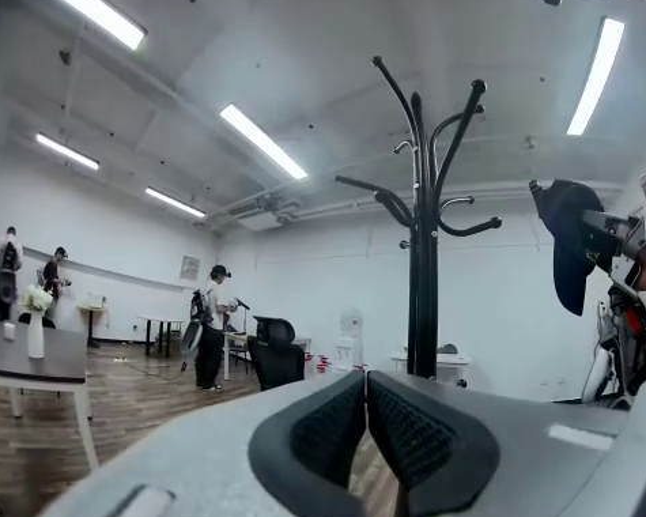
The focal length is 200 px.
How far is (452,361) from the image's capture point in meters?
1.70

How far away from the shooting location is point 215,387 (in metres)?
2.51

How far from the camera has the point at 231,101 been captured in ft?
7.80

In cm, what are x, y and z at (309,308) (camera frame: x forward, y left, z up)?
(344.9, 24.3, -83.7)

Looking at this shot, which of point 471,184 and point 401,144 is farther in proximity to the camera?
point 471,184

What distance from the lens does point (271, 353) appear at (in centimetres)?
127.8

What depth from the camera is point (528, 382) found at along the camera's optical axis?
144.4cm

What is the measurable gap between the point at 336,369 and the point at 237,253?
367.3 centimetres

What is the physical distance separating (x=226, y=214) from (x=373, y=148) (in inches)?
129.37

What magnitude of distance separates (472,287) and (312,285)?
2506 millimetres

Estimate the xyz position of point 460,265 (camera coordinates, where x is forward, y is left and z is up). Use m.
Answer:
(2.304, -1.787, -0.081)

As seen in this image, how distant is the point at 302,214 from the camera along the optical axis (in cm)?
360.0

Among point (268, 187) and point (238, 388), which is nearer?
point (238, 388)

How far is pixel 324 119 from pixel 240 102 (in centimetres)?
116.8

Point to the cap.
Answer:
(569,246)

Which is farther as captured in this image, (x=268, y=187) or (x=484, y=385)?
(x=268, y=187)

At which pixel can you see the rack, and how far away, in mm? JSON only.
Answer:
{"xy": [423, 268], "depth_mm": 321}

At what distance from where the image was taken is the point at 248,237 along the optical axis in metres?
4.93

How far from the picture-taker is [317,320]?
330.2 cm
